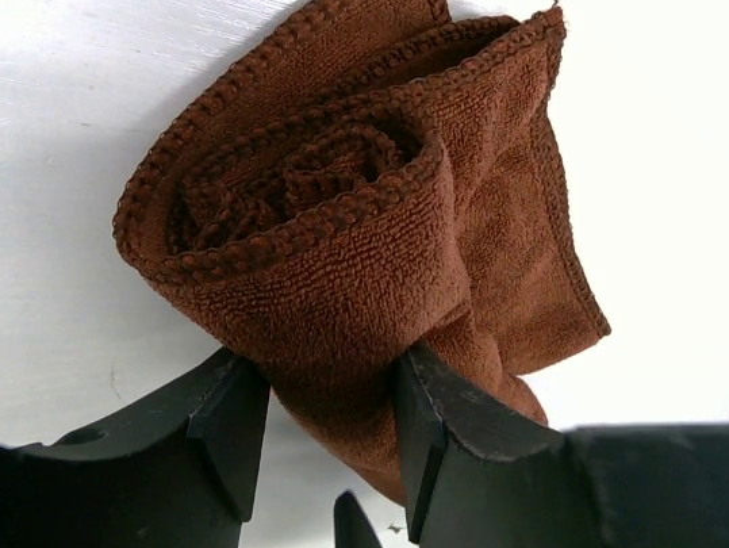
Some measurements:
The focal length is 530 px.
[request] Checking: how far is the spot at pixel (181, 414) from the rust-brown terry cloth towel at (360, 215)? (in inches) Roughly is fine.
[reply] 2
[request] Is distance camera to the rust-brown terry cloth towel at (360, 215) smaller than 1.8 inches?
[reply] no
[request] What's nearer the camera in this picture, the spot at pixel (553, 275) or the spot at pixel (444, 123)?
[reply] spot at pixel (444, 123)
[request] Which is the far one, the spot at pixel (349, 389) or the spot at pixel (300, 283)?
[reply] spot at pixel (349, 389)
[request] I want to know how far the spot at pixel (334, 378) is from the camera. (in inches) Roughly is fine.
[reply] 5
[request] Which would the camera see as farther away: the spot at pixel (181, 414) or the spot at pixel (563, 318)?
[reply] spot at pixel (563, 318)
